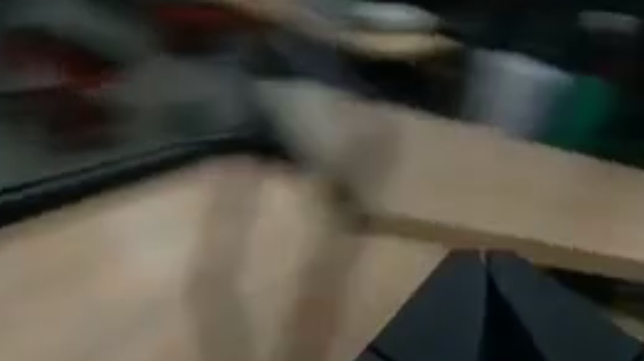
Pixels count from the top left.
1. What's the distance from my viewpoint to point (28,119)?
121.0 inches
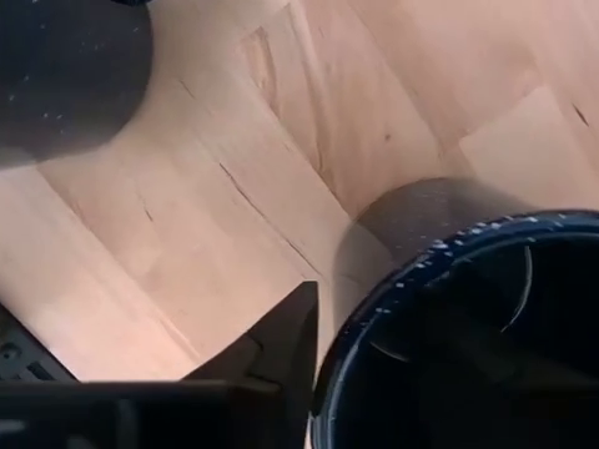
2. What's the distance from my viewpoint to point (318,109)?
6.0 inches
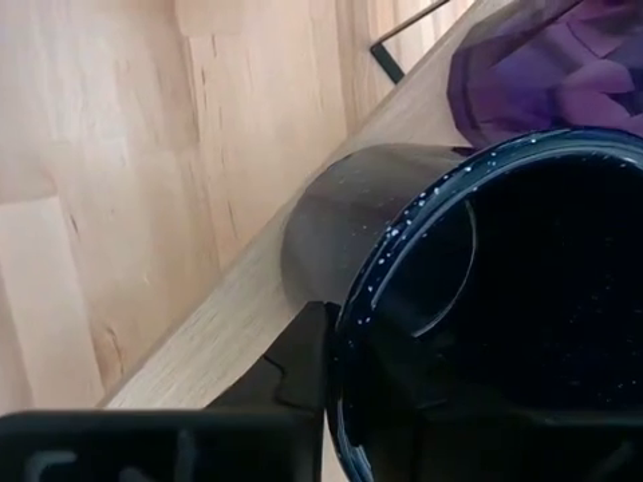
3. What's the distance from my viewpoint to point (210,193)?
11.7 inches
